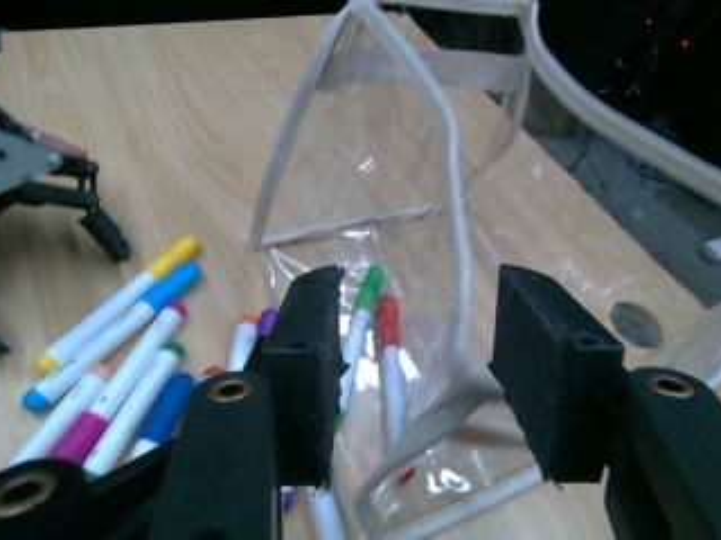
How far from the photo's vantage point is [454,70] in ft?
1.154

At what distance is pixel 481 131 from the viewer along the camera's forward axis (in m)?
0.559

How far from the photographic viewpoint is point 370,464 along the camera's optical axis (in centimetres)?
31.2

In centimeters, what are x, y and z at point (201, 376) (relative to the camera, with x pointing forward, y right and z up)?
(32.4, -10.4, -7.0)

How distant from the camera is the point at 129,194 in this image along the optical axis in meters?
0.411

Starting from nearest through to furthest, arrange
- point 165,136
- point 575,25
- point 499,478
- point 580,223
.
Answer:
point 499,478
point 165,136
point 580,223
point 575,25

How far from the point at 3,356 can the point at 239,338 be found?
14.4cm

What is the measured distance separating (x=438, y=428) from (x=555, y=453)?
76mm

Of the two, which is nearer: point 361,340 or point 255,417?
point 255,417

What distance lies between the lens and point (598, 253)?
18.63 inches

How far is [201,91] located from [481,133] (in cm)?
30.7

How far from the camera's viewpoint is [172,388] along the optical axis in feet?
1.004

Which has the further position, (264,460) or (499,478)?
(499,478)

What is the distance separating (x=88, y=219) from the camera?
347 mm

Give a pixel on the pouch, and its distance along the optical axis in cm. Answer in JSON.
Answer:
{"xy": [577, 102], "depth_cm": 24.2}

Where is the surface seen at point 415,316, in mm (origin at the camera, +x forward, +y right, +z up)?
(386, 44, -36)

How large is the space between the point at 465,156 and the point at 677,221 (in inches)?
53.44

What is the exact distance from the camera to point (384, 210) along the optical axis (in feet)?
1.480
